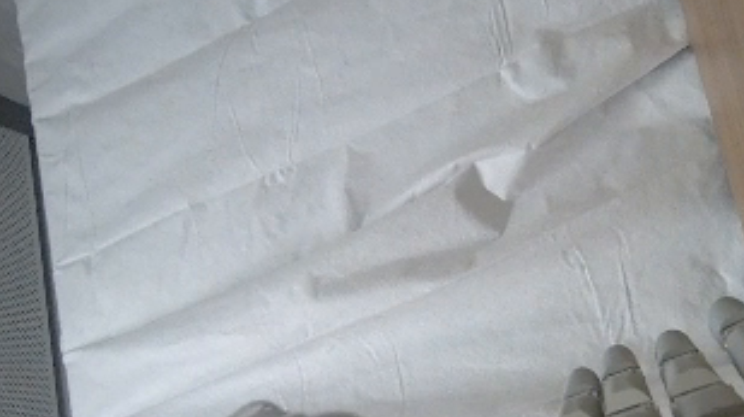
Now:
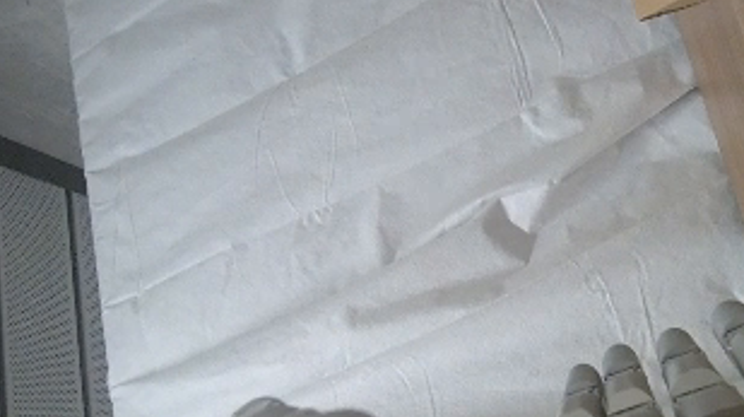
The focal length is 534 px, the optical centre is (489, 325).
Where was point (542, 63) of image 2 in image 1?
[525, 14]
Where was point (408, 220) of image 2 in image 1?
[377, 183]
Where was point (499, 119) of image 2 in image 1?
[477, 74]
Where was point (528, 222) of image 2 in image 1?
[504, 190]
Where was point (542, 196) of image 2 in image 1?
[520, 162]
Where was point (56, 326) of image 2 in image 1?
[21, 282]
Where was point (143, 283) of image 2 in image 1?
[96, 242]
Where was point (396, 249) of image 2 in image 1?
[363, 214]
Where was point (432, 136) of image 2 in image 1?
[404, 91]
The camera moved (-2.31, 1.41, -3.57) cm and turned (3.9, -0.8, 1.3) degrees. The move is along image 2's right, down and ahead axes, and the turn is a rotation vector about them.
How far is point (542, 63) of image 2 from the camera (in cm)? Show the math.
Match in image 1: (525, 14)
Lens distortion: small, but non-square pixels can throw off triangulation
Depth ≈ 65.2 cm
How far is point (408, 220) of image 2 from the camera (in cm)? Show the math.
Match in image 1: (377, 183)
Lens distortion: small, but non-square pixels can throw off triangulation
Depth ≈ 68.0 cm
